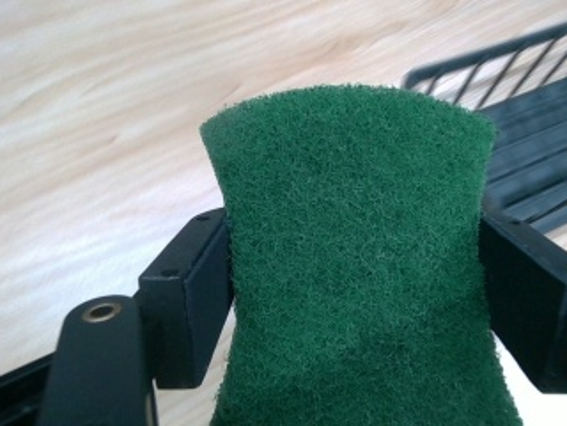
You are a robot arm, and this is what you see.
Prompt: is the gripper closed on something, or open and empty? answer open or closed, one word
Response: closed

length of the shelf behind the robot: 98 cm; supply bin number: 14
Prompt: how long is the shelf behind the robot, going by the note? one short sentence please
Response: the shelf behind the robot is 98 cm long.

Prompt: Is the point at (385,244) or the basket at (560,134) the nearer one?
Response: The point at (385,244), by the look of it.

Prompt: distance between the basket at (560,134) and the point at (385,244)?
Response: My estimate is 0.268 meters.

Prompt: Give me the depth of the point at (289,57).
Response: It's roughly 0.316 meters from the lens.

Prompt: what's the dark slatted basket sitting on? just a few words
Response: a light wood-grain surface

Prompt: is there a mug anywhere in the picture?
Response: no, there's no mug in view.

